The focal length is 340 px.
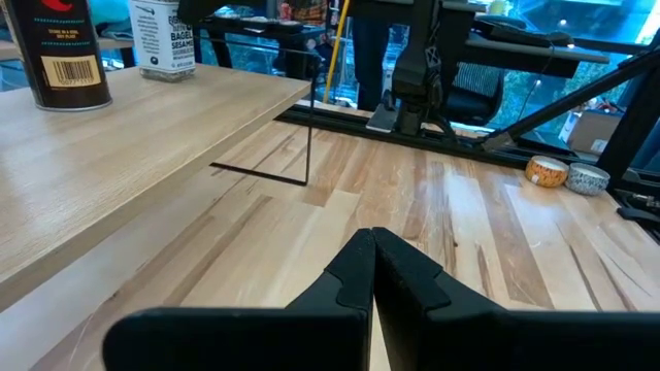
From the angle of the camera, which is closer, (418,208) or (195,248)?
(195,248)

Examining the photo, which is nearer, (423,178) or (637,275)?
(637,275)

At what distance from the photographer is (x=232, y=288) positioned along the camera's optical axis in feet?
1.015

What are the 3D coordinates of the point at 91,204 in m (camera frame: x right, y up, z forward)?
(-0.110, -0.007, 0.150)

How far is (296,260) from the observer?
13.91 inches

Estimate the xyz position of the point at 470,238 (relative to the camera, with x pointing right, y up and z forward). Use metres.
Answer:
(0.178, -0.066, 0.431)

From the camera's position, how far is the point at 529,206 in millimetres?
533

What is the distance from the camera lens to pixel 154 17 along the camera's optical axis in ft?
1.039

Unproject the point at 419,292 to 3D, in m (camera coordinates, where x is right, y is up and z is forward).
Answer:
(0.017, -0.020, 0.064)

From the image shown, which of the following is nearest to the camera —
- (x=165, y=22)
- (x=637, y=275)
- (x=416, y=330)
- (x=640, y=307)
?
(x=416, y=330)

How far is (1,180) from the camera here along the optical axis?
15.6 centimetres

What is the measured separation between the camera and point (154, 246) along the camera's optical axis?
13.60 inches

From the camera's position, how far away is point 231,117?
0.270 meters

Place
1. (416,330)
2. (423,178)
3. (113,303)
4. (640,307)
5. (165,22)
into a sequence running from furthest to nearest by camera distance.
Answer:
(423,178) → (640,307) → (165,22) → (113,303) → (416,330)

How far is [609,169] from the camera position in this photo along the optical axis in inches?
24.19

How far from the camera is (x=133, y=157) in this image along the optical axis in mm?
193

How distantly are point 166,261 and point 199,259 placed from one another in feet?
0.101

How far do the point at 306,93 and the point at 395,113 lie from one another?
428 millimetres

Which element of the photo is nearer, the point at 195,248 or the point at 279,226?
the point at 195,248

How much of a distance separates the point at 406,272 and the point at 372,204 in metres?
0.406

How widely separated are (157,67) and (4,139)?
174 mm

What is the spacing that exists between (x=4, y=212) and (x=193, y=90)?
0.719 feet

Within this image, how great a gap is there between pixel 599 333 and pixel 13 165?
0.236m
